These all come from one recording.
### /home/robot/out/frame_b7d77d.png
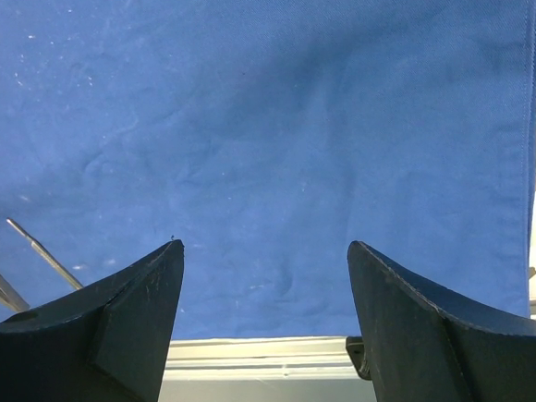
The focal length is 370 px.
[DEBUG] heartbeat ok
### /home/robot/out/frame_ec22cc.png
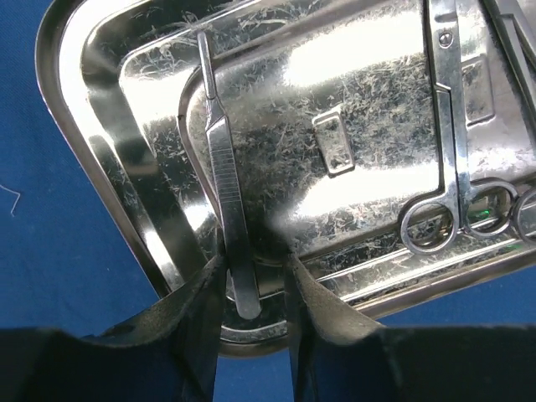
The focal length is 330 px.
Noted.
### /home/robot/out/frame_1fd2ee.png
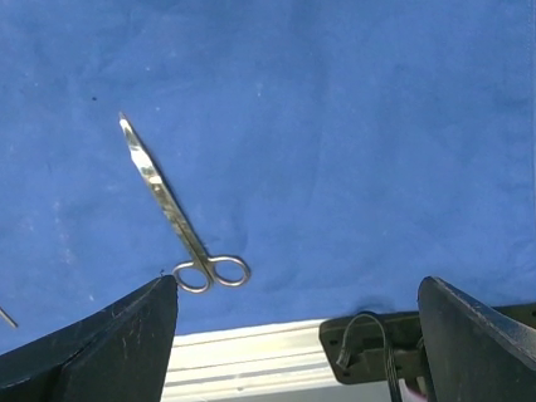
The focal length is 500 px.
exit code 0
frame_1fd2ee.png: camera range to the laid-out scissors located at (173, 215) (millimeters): 307
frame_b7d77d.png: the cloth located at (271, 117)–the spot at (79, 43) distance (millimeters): 120
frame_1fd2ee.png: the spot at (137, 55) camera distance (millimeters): 249
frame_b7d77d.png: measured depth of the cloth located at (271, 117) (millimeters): 219
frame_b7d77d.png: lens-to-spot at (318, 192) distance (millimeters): 249
